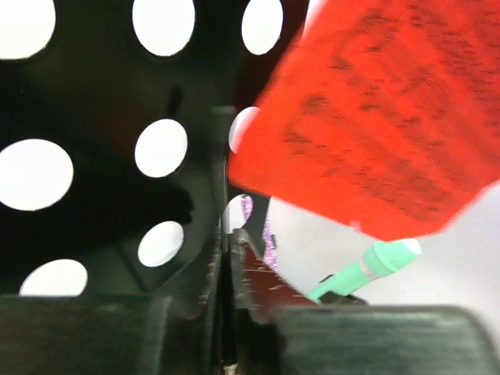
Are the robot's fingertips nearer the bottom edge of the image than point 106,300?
No
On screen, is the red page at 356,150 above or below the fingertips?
Above
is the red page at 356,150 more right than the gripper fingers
Yes
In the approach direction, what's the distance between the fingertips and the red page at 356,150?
~38 mm
